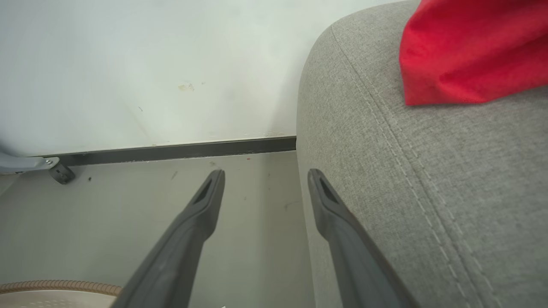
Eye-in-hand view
the pale wall at (128, 64)/the dark baseboard at (171, 149) farther from lens: The dark baseboard.
pixel (297, 208)/pixel (85, 288) farther from lens: Pixel (297, 208).
pixel (47, 250)/pixel (59, 204) farther from lens: Pixel (59, 204).
pixel (82, 187)/pixel (479, 143) farther from lens: Pixel (82, 187).
pixel (54, 288) camera range: 10 in.
the pale wall at (128, 64) to pixel (82, 187) dist: 16 in.
Euclidean the dark baseboard at (171, 149)–pixel (297, 208): 15 in.
